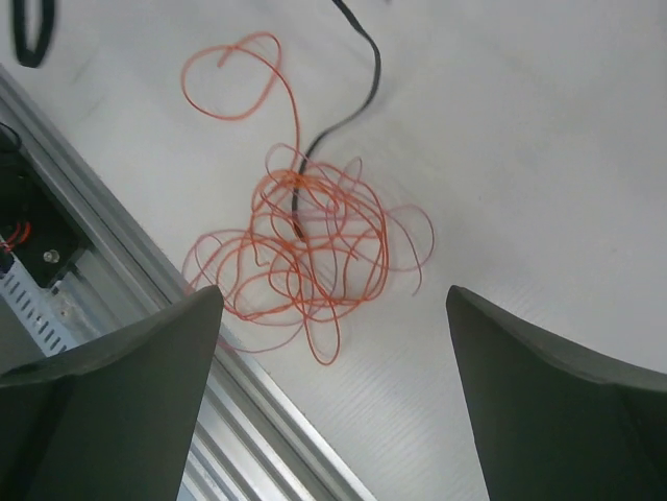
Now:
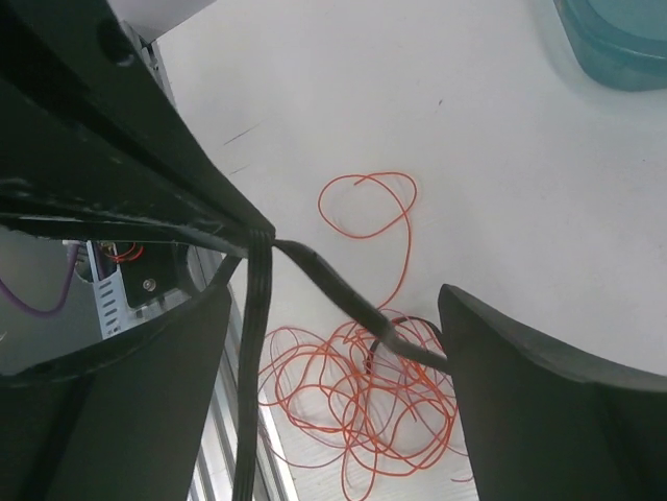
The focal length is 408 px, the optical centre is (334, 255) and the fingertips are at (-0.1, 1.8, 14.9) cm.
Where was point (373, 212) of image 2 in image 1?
[248, 84]
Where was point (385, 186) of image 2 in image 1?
[249, 52]
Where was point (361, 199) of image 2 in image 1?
[231, 76]
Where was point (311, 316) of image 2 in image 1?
[225, 213]
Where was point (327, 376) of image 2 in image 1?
[261, 262]
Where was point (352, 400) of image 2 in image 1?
[291, 271]
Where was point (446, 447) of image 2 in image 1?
[388, 269]
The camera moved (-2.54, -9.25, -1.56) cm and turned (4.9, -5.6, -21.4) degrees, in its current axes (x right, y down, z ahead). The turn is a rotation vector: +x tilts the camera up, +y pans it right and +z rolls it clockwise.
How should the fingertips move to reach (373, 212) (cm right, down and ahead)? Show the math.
Same point in image 1: (248, 84)
Lens distortion: small
Corrected for the turn = (248, 84) rotated by (-4.9, 5.6, 21.4) degrees = (349, 113)
Parallax in y = 113 - 212 = -99 px
Pixels from centre = 113 - 255 = -142 px
Depth = (focal length * move down - pixels from centre * move ahead) / parallax = (408 * (-9.25) - (-142) * (-1.56)) / (-99) = (-3774 - 221.52) / (-99) = -3995.52 / (-99) = 40.4 cm
Right of the camera = (x - centre x) * depth / focal length = (373 - 334) * 40.4 / 408 = 3.9 cm
Down from the camera = (y - centre y) * depth / focal length = (212 - 255) * 40.4 / 408 = -4.3 cm
From the fingertips = (right, down, depth) - fingertips = (3.9, -4.3, 40.4) - (-0.1, 1.8, 14.9) = (4.0, -6.1, 25.5) cm
Between the fingers? no
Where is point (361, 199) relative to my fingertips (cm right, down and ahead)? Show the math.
Same point in image 1: (231, 76)
Lens distortion: small
Corrected for the turn = (231, 76) rotated by (-4.9, 5.6, 21.4) degrees = (337, 101)
Parallax in y = 101 - 199 = -98 px
Pixels from centre = 101 - 255 = -154 px
Depth = (focal length * move down - pixels from centre * move ahead) / parallax = (408 * (-9.25) - (-154) * (-1.56)) / (-98) = (-3774 - 240.24) / (-98) = -4014.24 / (-98) = 41.0 cm
Right of the camera = (x - centre x) * depth / focal length = (361 - 334) * 41.0 / 408 = 2.7 cm
Down from the camera = (y - centre y) * depth / focal length = (199 - 255) * 41.0 / 408 = -5.6 cm
From the fingertips = (right, down, depth) - fingertips = (2.7, -5.6, 41.0) - (-0.1, 1.8, 14.9) = (2.8, -7.4, 26.1) cm
Between the fingers? no
